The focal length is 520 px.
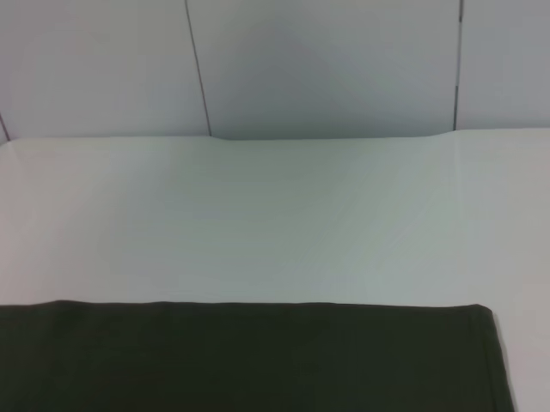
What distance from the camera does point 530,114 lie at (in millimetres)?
753

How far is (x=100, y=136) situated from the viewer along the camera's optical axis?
91.4 cm

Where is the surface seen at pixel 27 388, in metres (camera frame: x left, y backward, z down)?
(0.198, -0.411, 0.142)

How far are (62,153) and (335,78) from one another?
466mm

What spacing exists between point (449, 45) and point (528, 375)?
49.1cm

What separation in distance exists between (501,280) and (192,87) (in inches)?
21.75

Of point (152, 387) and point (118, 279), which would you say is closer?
point (152, 387)

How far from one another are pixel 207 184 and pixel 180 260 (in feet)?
0.602

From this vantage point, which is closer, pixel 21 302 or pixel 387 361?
pixel 387 361

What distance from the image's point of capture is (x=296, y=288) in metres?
0.487

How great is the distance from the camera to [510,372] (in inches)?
14.81

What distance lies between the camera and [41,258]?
1.921 feet

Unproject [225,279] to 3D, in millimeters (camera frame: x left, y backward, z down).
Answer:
(54, -513, 71)

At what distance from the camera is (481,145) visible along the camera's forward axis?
0.731 meters

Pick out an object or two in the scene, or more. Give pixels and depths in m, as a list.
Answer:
- grey panelled wall (327, 60): 0.762 m

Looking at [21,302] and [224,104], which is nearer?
[21,302]

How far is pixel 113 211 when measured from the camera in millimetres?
671

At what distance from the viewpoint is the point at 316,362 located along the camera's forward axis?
0.402m
